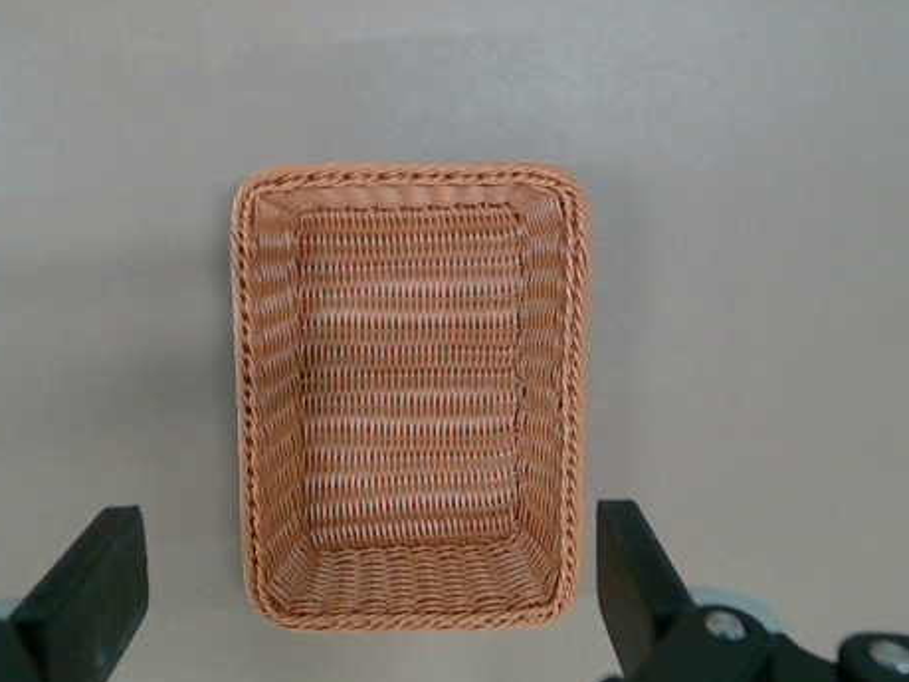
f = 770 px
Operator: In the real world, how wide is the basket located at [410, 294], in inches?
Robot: Roughly 9.6 inches.
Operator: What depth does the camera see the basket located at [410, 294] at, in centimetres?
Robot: Roughly 59.0 centimetres.
